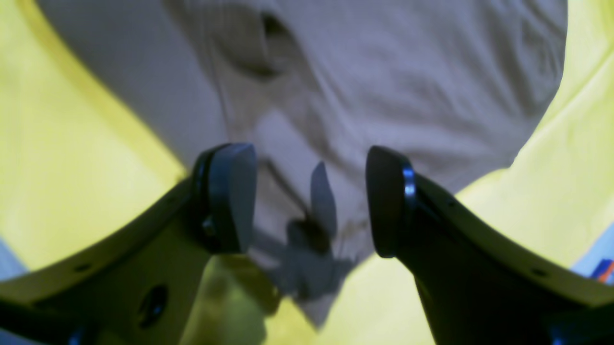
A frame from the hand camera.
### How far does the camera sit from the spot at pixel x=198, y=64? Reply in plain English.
It's about 5.8 in away.

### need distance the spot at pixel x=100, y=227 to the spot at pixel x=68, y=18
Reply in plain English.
My estimate is 4.2 in.

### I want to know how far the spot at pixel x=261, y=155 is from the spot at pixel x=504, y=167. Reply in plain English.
My estimate is 9.0 in.

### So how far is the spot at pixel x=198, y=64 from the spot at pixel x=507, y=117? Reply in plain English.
approx 10.1 in

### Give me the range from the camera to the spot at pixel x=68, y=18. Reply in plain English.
Approximately 4.9 in.

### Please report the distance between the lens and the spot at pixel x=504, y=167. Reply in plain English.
9.7 in.

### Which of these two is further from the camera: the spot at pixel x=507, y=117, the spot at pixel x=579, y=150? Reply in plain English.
The spot at pixel x=579, y=150 lies farther out.

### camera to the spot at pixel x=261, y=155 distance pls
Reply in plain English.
Roughly 6.5 in.

